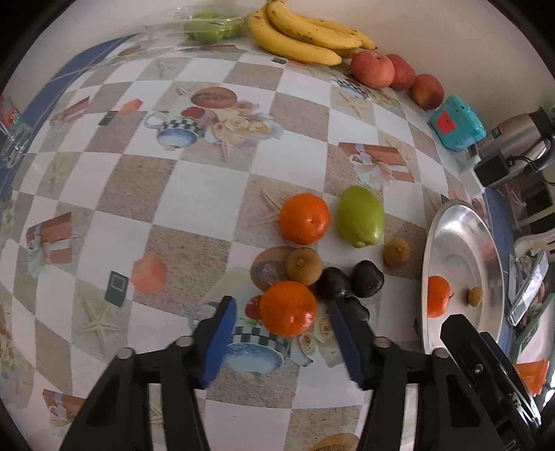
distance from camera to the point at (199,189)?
~0.161 m.
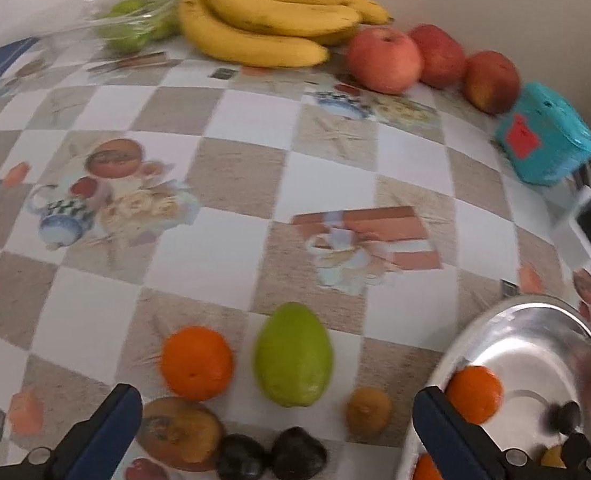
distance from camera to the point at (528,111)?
~0.242 m.
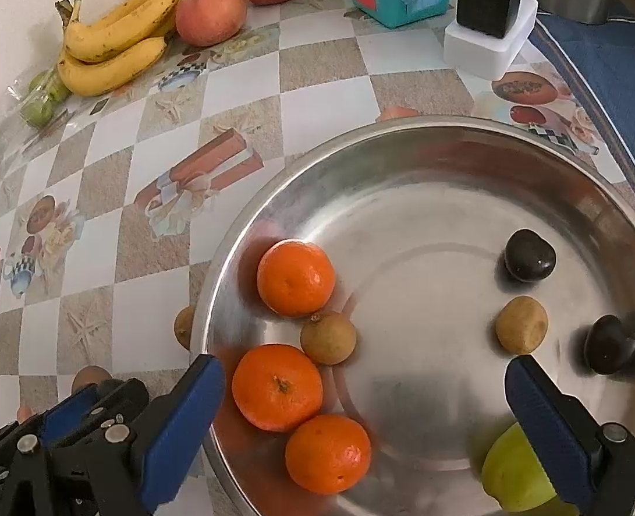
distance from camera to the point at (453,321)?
~0.165 m.
